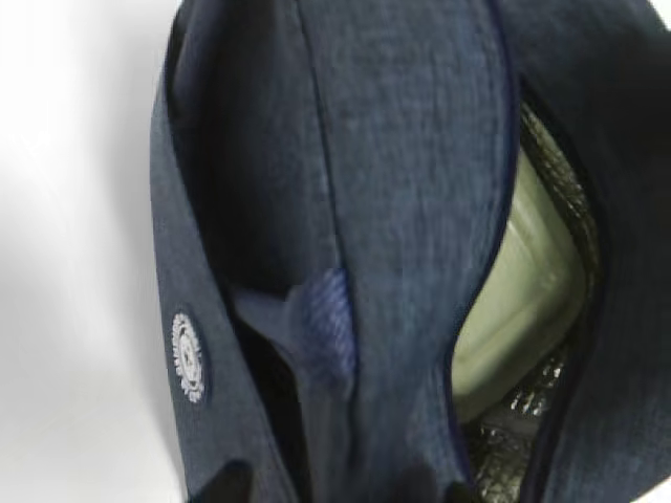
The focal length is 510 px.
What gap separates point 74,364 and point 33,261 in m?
0.062

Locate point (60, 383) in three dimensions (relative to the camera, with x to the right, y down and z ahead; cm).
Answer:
(-14.6, 7.9, 27.6)

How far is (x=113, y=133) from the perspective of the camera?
322mm

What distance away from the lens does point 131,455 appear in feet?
0.909

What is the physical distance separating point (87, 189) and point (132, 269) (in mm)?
56

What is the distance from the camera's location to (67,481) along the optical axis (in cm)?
26.5

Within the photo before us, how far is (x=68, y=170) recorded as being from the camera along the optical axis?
30.7 centimetres

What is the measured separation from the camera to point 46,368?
10.88 inches

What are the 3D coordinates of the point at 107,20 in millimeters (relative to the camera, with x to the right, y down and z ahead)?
(-149, -140, 341)

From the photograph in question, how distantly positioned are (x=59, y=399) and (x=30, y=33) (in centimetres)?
22.2

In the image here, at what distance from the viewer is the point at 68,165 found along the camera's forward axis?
30.8cm

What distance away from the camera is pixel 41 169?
30.3cm

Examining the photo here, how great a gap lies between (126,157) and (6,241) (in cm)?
8.0

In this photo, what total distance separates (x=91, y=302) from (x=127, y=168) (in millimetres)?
84

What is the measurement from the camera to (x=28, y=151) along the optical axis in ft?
0.996

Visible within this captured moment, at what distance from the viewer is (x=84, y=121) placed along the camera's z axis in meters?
0.318

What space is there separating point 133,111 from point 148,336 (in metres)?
0.142

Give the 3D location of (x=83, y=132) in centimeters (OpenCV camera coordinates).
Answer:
(-15.3, -6.2, 31.6)
